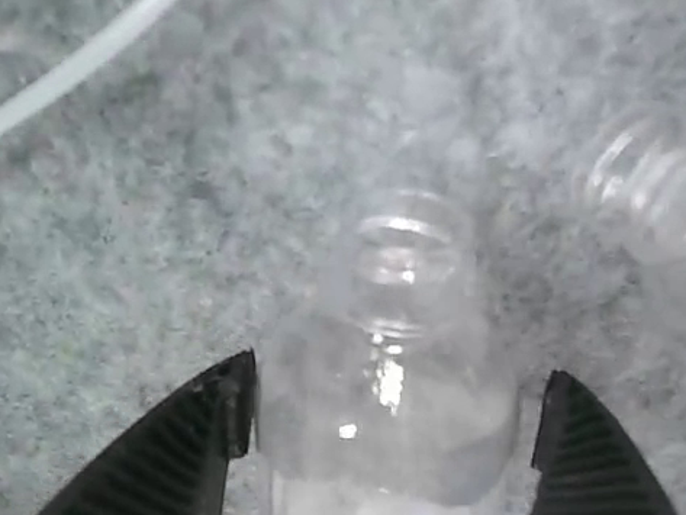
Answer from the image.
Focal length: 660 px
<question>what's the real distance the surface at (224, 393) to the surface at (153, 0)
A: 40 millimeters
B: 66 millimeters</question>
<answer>B</answer>
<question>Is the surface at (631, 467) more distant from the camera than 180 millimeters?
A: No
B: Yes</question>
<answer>A</answer>
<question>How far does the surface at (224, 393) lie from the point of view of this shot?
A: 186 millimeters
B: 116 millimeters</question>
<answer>B</answer>
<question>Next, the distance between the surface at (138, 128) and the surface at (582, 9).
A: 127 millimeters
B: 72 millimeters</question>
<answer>B</answer>
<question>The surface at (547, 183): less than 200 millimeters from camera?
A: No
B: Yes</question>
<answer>B</answer>
